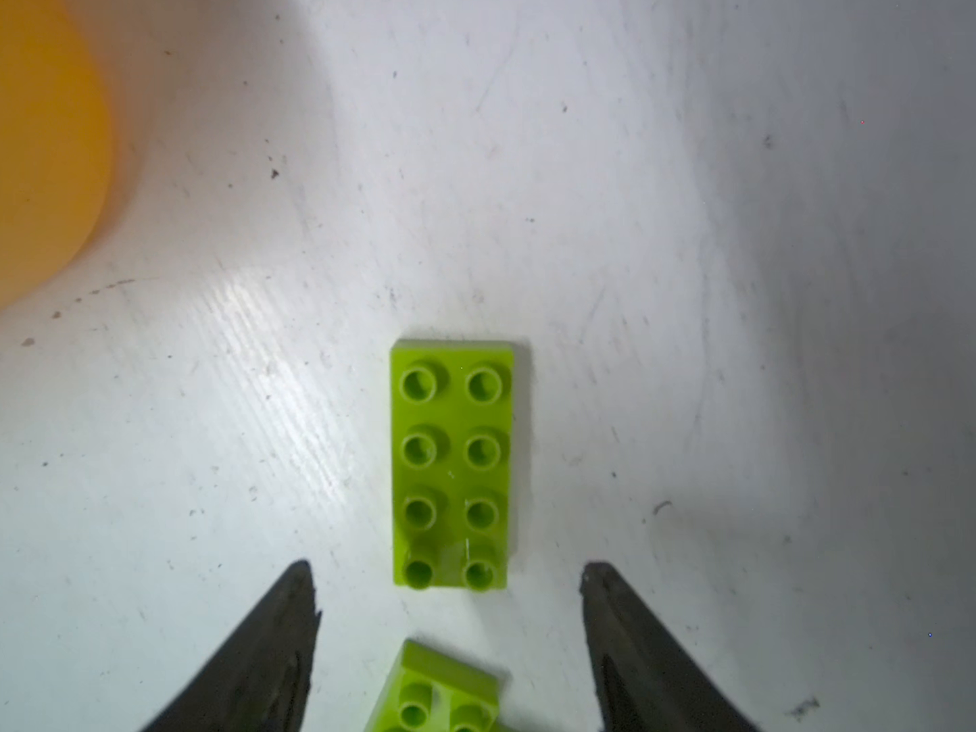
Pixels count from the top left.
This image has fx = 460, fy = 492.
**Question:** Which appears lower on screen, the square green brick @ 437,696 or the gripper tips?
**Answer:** The square green brick @ 437,696 is lower in the photo.

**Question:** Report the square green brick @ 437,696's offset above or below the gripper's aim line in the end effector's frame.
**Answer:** You'd move 6.3 centimeters down.

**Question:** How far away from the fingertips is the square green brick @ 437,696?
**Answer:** The square green brick @ 437,696 is 6.4 centimeters away.

